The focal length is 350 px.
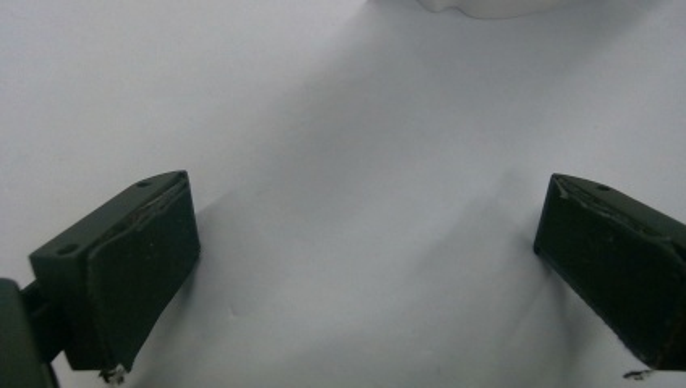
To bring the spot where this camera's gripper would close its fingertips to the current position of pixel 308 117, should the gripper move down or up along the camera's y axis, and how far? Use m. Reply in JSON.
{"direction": "up", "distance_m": 0.027}

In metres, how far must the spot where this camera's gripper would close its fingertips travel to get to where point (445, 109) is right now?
0.04

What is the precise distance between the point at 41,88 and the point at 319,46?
9.4 cm

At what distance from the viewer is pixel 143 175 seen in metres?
0.10

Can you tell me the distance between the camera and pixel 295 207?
10.1cm

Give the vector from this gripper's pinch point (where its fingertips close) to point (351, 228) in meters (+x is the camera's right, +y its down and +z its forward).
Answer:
(-0.007, 0.008, -0.013)

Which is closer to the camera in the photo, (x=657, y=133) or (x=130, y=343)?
(x=130, y=343)

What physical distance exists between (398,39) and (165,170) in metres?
0.09

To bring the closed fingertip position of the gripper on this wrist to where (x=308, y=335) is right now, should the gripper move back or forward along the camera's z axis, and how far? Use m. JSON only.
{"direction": "back", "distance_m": 0.024}

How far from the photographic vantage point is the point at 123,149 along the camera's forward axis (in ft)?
0.35

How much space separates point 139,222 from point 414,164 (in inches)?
2.94

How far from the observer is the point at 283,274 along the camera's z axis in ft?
0.31

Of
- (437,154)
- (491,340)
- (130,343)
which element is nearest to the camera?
(130,343)

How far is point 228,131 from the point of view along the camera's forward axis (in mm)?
110

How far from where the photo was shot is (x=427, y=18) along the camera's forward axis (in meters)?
0.13

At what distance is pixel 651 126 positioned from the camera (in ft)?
0.38

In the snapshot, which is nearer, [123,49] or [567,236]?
[567,236]

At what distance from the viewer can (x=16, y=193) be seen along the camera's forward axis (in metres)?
0.10

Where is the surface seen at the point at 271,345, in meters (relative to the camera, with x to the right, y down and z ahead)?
(-0.018, 0.037, 0.086)

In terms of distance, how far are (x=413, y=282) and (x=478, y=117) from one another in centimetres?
5.9

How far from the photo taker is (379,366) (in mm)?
85

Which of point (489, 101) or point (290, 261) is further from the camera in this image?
point (489, 101)

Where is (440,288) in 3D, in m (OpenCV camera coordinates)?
(0.026, 0.025, 0.093)

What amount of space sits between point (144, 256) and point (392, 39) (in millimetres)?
108

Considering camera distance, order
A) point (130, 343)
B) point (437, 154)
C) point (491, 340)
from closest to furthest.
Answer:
1. point (130, 343)
2. point (491, 340)
3. point (437, 154)

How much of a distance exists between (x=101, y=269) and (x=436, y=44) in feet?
0.40

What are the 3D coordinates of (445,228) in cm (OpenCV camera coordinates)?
(2.9, 1.0, 10.0)
